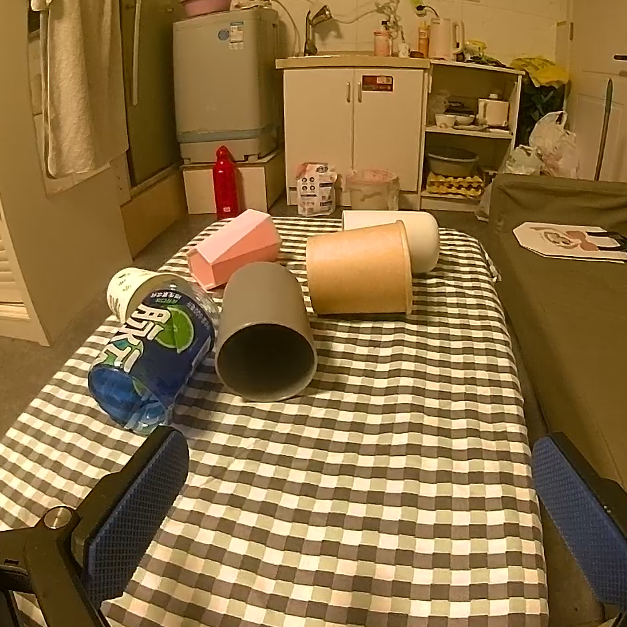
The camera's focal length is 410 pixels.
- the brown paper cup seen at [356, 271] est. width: 9 centimeters
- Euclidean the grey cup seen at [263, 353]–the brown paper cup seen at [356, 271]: 10 centimeters
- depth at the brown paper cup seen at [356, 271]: 34 centimeters
